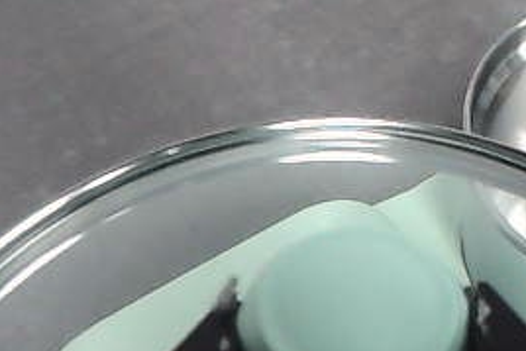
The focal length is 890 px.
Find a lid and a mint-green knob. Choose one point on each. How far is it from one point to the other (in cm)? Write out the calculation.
Lid: at (30, 350), depth ≈ 16.2 cm
Mint-green knob: at (352, 322), depth ≈ 10.2 cm
Gap across the image ≈ 6.1 cm
Depth gap = 16.2 - 10.2 = 6.0 cm
Total distance = √(gap across the image² + depth gap²) = √(6.1² + 6.0²) = 8.6 cm
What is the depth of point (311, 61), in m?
0.578
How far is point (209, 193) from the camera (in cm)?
17.9
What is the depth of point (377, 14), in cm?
60.2
